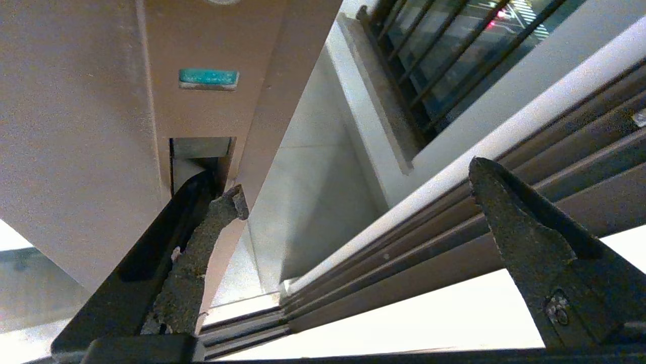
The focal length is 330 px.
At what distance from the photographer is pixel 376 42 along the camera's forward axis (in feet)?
4.690

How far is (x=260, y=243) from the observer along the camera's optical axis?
123.6 cm

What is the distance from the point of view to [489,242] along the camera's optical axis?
0.386m

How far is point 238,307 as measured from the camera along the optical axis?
3.698 ft

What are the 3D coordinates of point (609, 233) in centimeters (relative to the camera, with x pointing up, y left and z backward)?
(-4.5, -25.1, -28.6)

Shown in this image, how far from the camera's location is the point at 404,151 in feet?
4.092

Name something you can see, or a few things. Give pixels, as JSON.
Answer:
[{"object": "black-barred balcony railing", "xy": [444, 55]}, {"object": "dark door track", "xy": [404, 247]}]

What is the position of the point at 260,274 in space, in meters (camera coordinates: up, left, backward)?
(-0.333, 0.238, -1.195)

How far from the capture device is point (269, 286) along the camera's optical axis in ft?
3.912

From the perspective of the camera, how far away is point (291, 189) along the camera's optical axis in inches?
53.98

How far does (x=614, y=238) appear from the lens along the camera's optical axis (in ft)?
0.932
